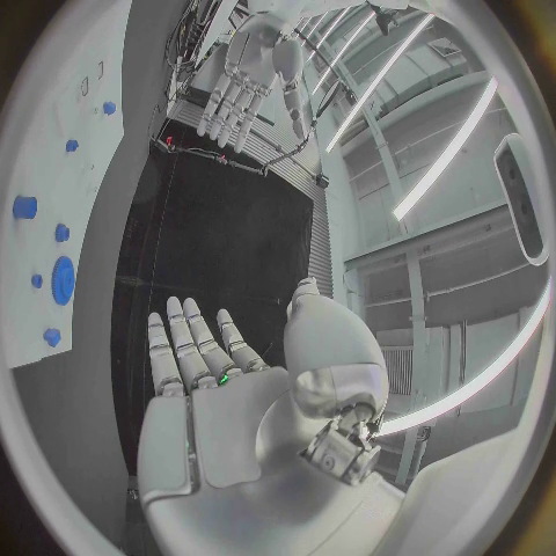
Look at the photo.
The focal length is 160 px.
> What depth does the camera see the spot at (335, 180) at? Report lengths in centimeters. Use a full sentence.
The depth of the spot at (335, 180) is 222.8 cm.
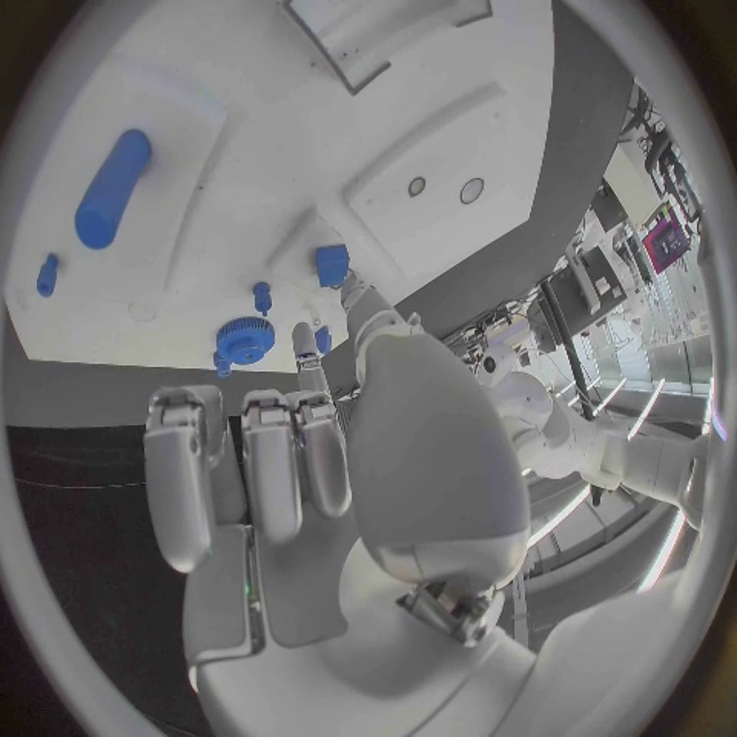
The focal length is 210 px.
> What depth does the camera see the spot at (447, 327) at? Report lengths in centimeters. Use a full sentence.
The depth of the spot at (447, 327) is 46.7 cm.
